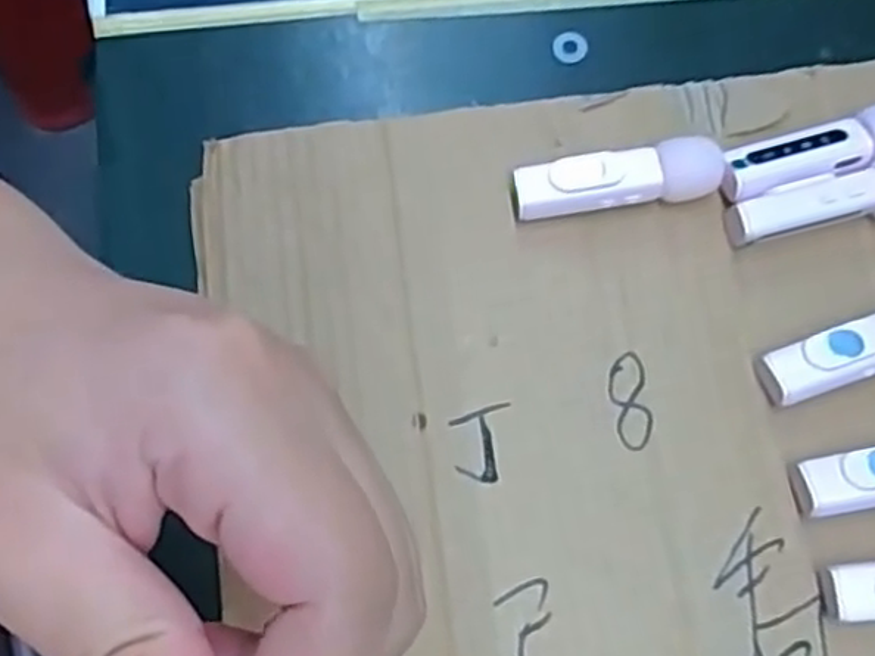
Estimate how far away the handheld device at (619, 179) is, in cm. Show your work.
Edges: (513, 198), (726, 163)
Physical size: about 6.8 cm
Apparent size = sqrt((726 - 513)^2 + (198 - 163)^2) = 216 px
Focal length: about 950 px
Depth = focal length * physical size / apparent size = 950 * 6.8 / 216 = 29.9 cm
